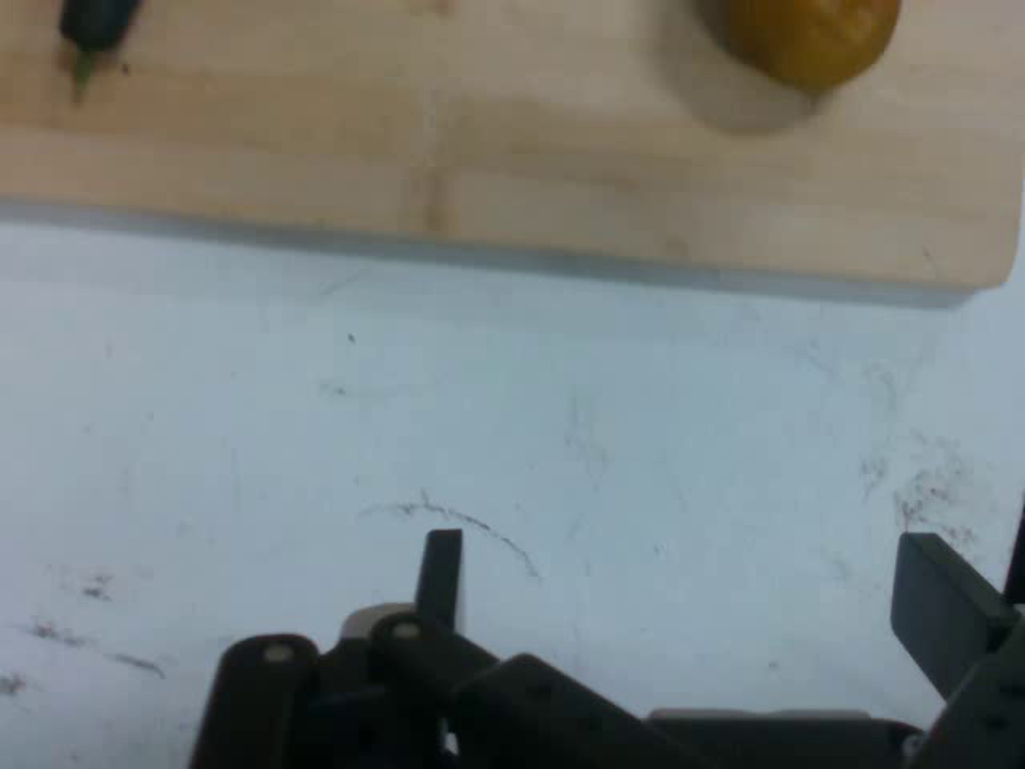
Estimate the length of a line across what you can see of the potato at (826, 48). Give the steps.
True size ~ 4.4 cm
Edges: (727, 48), (884, 48)
Apparent size = 884 - 727 = 157 px
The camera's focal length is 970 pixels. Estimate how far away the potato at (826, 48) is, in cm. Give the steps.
Distance from the camera = focal length * true size / apparent size = 970 * 4.4 / 157 = 27.2 cm
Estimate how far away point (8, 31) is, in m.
0.285
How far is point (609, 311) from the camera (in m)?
0.322
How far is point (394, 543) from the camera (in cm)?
33.2
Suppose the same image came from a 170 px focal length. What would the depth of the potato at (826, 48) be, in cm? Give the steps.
Distance from the camera = focal length * true size / apparent size = 170 * 4.4 / 157 = 4.8 cm
